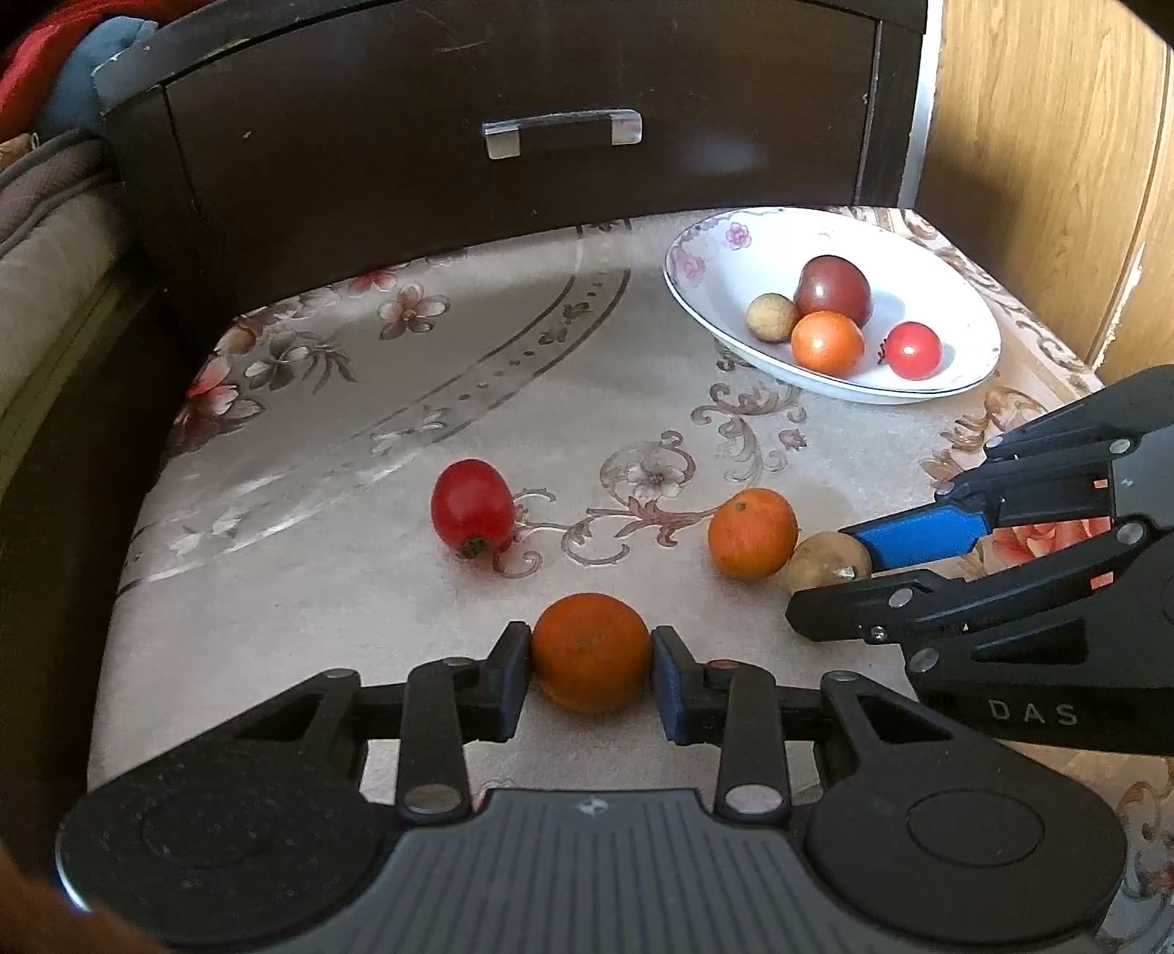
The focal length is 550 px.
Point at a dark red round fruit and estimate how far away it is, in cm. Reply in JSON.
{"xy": [470, 494], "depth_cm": 18.2}
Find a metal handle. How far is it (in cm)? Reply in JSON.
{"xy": [585, 127], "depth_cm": 25.7}
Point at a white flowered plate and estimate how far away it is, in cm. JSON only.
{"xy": [735, 256], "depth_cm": 29.6}
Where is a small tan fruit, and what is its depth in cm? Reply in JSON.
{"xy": [772, 316], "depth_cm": 24.0}
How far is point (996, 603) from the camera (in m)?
0.095
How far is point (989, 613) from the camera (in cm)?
9.6
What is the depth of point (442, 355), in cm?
27.0
